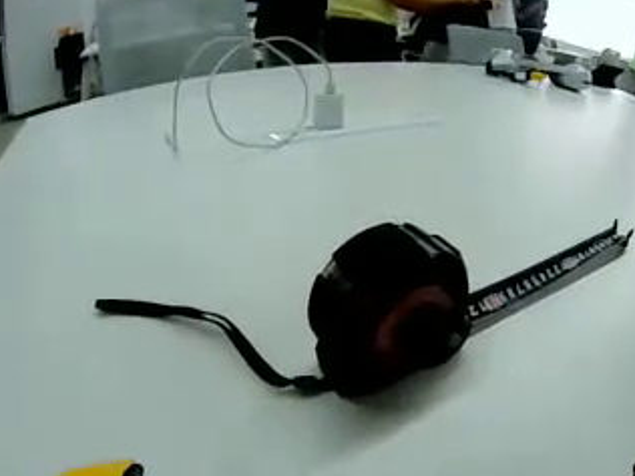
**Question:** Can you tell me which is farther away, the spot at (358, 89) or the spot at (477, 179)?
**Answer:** The more distant is the spot at (358, 89).

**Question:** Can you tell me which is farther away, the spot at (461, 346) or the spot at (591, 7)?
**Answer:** The more distant is the spot at (591, 7).

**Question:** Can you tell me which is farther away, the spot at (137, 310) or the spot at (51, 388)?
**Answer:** The more distant is the spot at (137, 310).

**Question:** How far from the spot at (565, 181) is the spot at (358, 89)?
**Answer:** Roughly 52.7 cm in a straight line.

